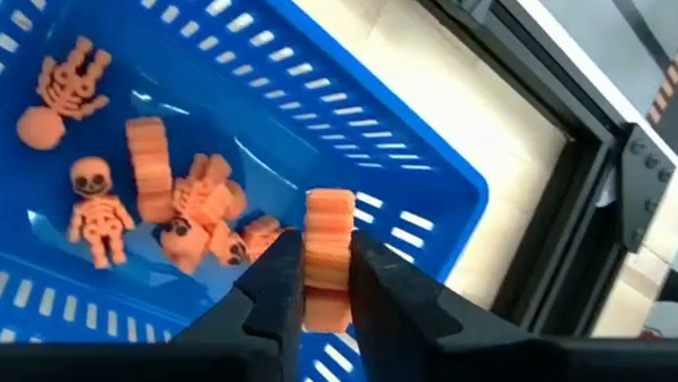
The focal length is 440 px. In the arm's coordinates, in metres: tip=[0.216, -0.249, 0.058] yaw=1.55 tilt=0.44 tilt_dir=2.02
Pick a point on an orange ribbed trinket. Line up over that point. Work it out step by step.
Orange ribbed trinket: pixel (327, 232)
Where the gripper would land: (255, 203)
Offset right in the picture ≈ -0.006 m, ignoring height (the point only appears right of the landing spot because of the viewpoint)
Offset up in the picture ≈ 0.008 m, ignoring height (the point only appears below the landing spot because of the viewpoint)
Picture right, in the arm's axes = (cos(yaw), sin(yaw)) = (cos(1.55), sin(1.55)) = (0.021, 1.000)
Picture up, in the arm's axes = (-sin(yaw), cos(yaw)) = (-1.000, 0.021)
Move = offset right × picture right + offset up × picture up = -0.006 × (0.021, 1.000) + 0.008 × (-1.000, 0.021) = (-0.008, -0.006) m
New position = tip + move = (0.216, -0.249) + (-0.008, -0.006) = (0.208, -0.255) m
Distance to move = √((-0.008)² + (-0.006)²) = 0.010 m
Lined up before moving (within 0.02 m)? 0.010 < 0.02, so yes
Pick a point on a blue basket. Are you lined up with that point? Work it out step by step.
Blue basket: pixel (428, 178)
Where the gripper would land: (255, 203)
Offset right in the picture ≈ 0.054 m
Offset up in the picture ≈ 0.012 m
Picture right, in the arm's axes = (cos(yaw), sin(yaw)) = (cos(1.55), sin(1.55)) = (0.021, 1.000)
Picture up, in the arm's axes = (-sin(yaw), cos(yaw)) = (-1.000, 0.021)
Move = offset right × picture right + offset up × picture up = 0.054 × (0.021, 1.000) + 0.012 × (-1.000, 0.021) = (-0.011, 0.054) m
New position = tip + move = (0.216, -0.249) + (-0.011, 0.054) = (0.205, -0.195) m
Distance to move = √((-0.011)² + 0.054²) = 0.055 m
Lined up (within 0.02 m)? 0.055 ≥ 0.02, so no
